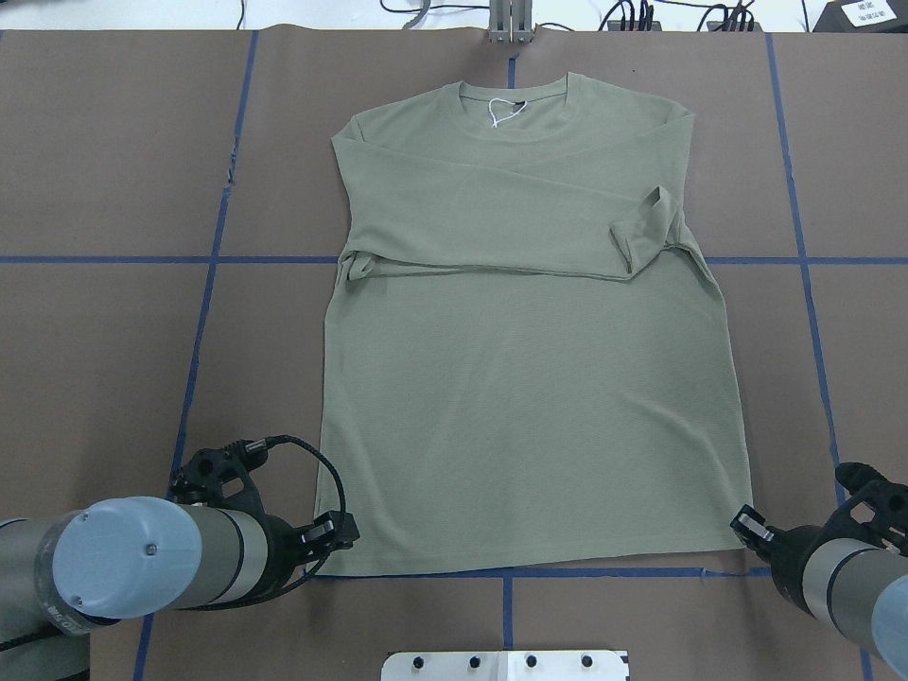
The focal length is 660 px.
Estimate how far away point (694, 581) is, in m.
0.758
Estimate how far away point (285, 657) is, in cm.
72.4
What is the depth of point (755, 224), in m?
0.929
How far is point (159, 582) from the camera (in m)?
0.430
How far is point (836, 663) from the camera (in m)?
0.730
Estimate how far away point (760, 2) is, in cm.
120.2
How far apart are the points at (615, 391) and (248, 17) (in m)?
0.954
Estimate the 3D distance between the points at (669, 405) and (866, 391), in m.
0.254
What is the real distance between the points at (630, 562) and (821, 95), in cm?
74.6
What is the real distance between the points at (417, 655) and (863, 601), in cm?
46.1
